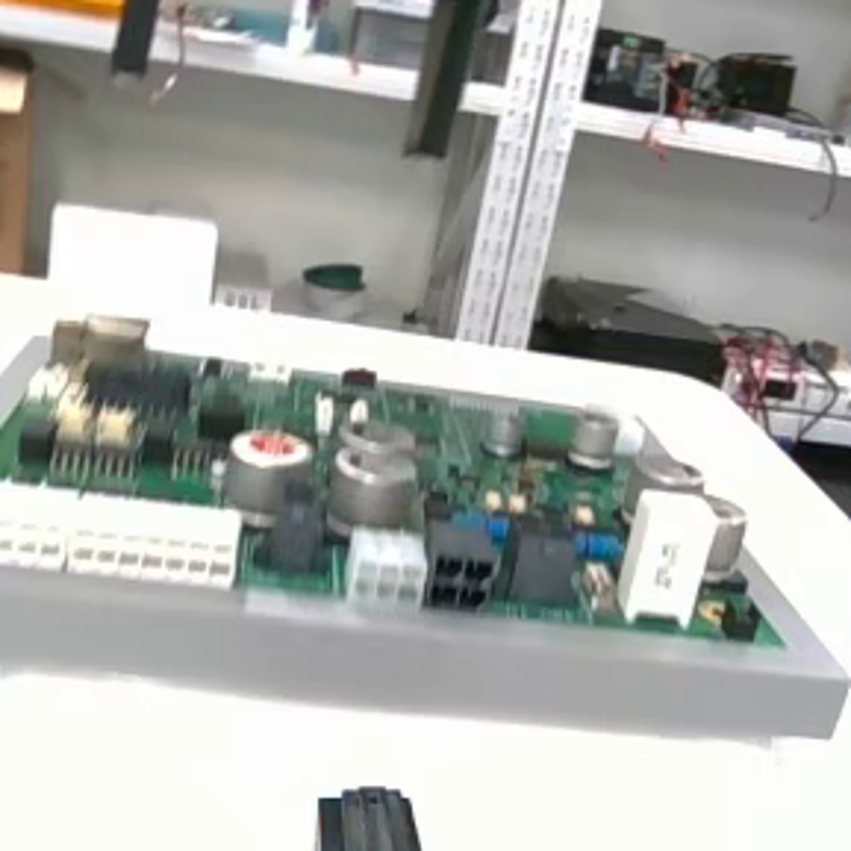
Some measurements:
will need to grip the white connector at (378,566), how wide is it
1.5 cm
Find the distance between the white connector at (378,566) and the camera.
23.2 cm
